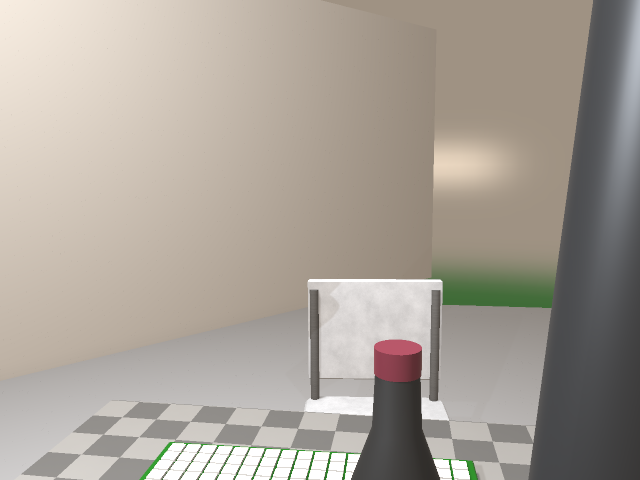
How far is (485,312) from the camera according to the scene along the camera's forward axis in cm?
446.1

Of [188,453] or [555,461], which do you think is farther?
[188,453]

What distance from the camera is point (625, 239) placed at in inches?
5.79

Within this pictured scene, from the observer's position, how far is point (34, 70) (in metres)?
3.097

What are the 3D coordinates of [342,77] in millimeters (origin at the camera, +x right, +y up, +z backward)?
(190, 1376, -4677)

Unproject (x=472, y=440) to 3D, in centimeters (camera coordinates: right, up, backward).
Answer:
(19.1, -25.1, -69.0)

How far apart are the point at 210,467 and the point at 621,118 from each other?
1.878 ft

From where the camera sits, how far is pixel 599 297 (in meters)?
0.153

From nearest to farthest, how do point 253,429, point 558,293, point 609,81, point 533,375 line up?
point 609,81 < point 558,293 < point 253,429 < point 533,375

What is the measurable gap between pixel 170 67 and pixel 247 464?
344.8 centimetres

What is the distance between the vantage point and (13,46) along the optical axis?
301.6 cm

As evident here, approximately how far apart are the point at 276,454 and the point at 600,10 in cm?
58.0

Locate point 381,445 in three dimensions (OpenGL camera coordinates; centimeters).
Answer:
(3.8, -12.7, -34.2)

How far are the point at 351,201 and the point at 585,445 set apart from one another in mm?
4760

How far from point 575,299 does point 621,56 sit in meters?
0.068

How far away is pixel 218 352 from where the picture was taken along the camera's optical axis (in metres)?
3.575

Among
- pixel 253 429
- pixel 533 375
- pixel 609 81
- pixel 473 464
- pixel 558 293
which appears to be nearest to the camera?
pixel 609 81

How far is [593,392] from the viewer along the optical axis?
15.6cm

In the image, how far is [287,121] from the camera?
4.330 metres

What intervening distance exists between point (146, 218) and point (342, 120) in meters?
1.939

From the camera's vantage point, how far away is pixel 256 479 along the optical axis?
1.902ft

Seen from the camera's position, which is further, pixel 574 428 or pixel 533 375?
pixel 533 375

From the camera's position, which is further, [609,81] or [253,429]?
[253,429]
